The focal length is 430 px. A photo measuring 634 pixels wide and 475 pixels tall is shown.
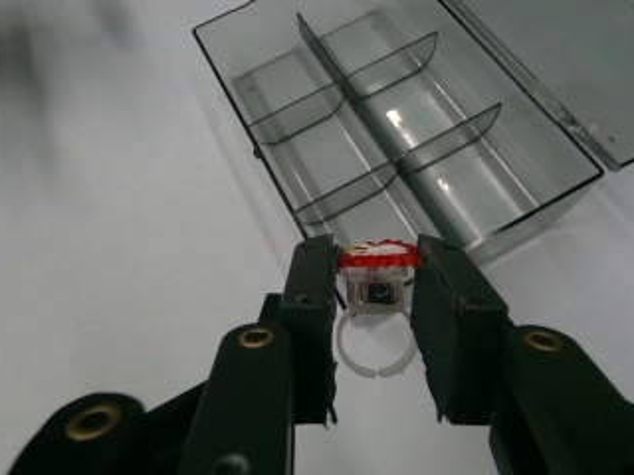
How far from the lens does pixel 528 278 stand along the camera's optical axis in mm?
206

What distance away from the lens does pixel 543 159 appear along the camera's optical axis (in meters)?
0.23

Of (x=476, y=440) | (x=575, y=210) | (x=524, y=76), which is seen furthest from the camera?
(x=524, y=76)

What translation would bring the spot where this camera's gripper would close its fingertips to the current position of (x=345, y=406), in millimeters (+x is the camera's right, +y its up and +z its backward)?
(1, -72, -87)

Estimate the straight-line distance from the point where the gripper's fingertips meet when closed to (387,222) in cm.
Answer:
11.9

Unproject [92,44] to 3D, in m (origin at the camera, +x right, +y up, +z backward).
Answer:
(-0.163, 0.141, -0.316)

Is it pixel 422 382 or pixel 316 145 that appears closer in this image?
pixel 422 382

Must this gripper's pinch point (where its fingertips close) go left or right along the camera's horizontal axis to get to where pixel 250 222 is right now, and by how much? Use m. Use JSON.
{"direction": "left", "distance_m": 0.049}

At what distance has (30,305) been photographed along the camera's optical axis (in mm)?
246

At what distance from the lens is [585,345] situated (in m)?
0.19

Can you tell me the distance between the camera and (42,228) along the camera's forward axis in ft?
0.86

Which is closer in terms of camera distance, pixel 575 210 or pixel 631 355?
pixel 631 355

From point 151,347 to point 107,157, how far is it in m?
0.13

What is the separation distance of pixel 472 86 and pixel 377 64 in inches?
2.28

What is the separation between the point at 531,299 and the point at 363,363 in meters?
0.09

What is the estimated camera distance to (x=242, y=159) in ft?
0.85

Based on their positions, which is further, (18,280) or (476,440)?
(18,280)

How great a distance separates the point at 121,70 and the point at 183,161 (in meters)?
0.10

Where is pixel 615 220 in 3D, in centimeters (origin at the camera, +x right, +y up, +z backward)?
(14.9, 0.8, -20.9)

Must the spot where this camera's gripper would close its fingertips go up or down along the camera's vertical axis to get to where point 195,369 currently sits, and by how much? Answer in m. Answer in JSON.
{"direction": "down", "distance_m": 0.059}

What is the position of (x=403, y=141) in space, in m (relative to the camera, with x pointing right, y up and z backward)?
(0.049, 0.055, -0.243)

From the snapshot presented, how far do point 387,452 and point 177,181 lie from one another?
18.7 centimetres

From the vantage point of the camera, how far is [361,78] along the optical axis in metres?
0.25

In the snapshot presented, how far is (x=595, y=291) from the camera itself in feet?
0.65

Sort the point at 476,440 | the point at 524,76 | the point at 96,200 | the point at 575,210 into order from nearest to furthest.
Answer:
1. the point at 476,440
2. the point at 575,210
3. the point at 524,76
4. the point at 96,200

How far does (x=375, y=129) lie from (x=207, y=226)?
0.11m

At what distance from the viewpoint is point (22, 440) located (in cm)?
21.8
